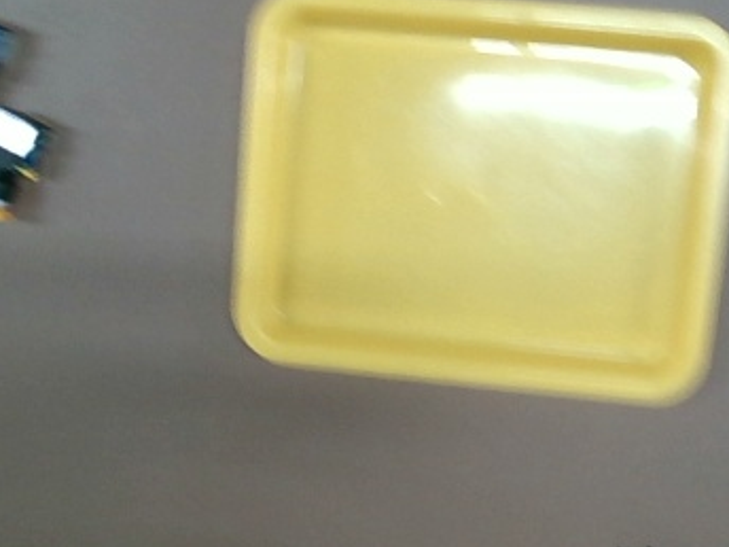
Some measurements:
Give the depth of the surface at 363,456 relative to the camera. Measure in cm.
Approximately 62.6 cm.
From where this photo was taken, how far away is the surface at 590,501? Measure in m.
0.603 m or so.
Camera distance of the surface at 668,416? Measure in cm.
The camera is 58.6 cm from the surface at 668,416.
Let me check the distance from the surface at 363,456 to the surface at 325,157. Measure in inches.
Approximately 8.9 in.
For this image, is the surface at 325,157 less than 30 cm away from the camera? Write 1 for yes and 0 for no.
0
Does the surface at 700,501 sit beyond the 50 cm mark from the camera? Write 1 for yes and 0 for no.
1
